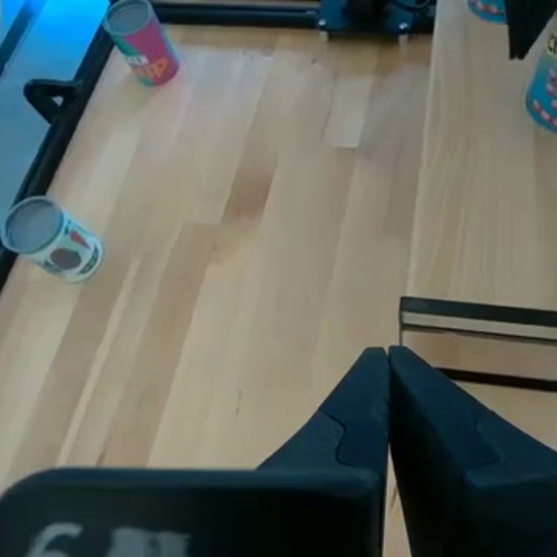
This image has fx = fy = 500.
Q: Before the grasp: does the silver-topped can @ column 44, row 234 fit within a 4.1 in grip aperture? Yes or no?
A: Yes
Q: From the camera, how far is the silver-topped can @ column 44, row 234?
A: 20.2 in
